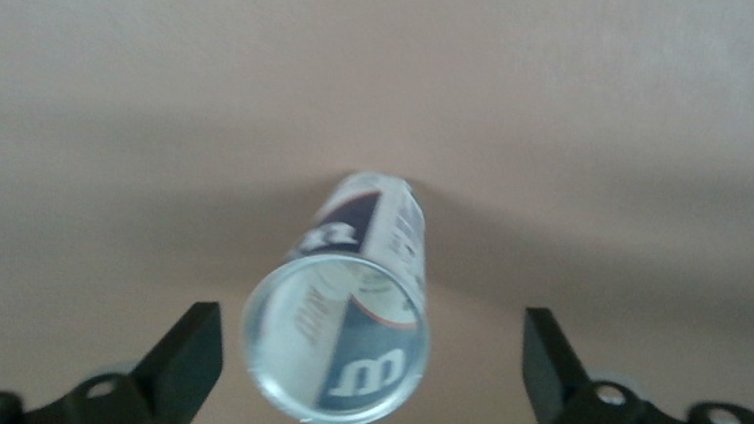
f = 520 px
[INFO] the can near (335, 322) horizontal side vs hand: left
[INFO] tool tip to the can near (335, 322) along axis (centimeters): 8.7
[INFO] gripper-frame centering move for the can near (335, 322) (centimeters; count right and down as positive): (-2.4, 3.4)
